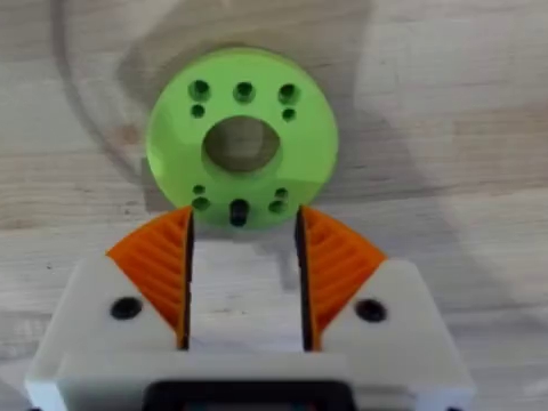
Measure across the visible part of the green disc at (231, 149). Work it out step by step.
Physical size ≈ 8.8 cm
Endpoints: (176, 205), (306, 75)
Size in the image = √((306 − 176)² + (205 − 75)²) = 184 px
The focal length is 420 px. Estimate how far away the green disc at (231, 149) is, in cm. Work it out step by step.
Distance from the camera = focal length × physical size ÷ size in the image = 420 × 8.8 ÷ 184 = 20.1 cm
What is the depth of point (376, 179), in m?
0.223
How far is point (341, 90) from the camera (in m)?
0.200
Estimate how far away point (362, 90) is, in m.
0.199
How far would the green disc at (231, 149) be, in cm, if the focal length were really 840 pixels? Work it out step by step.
Distance from the camera = focal length × physical size ÷ size in the image = 840 × 8.8 ÷ 184 = 40.2 cm
